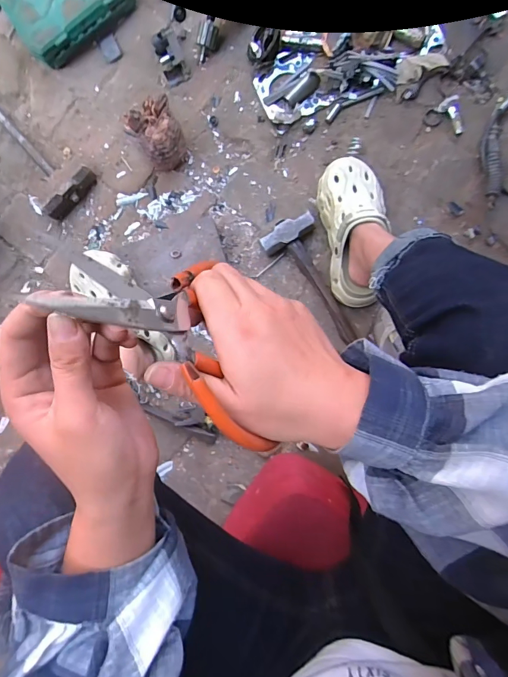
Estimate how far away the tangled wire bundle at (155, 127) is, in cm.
71.9
